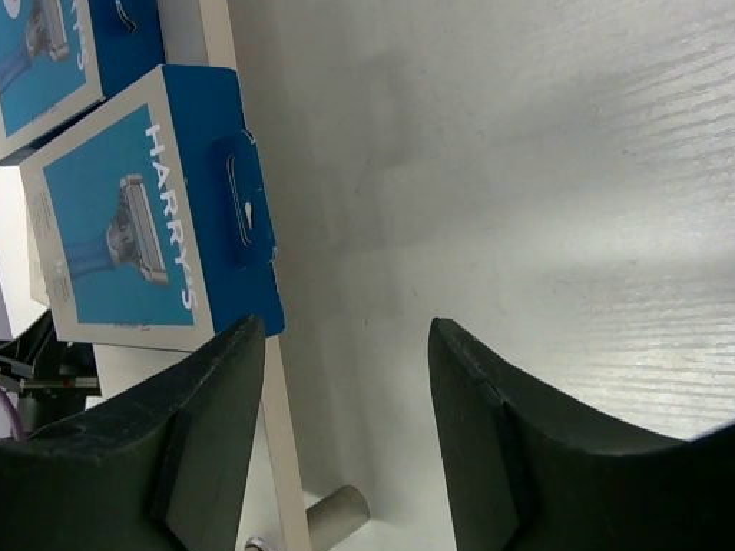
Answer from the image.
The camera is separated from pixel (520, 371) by 4.0 inches.
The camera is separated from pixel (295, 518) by 10.7 inches.
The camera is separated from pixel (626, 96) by 7.4 inches.
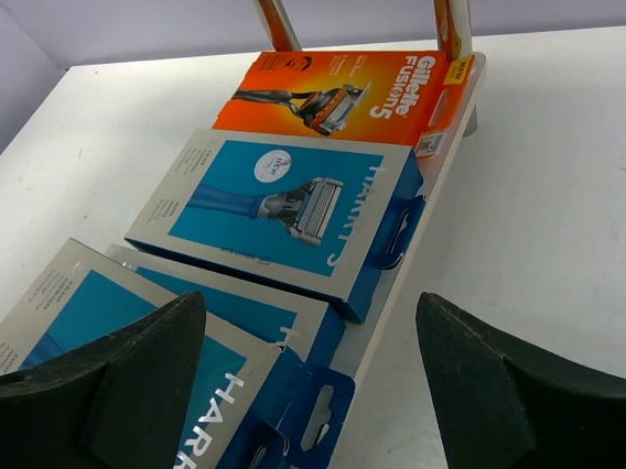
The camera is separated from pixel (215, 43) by 24.0 inches.
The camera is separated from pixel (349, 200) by 10.5 inches.
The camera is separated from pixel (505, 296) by 12.0 inches.
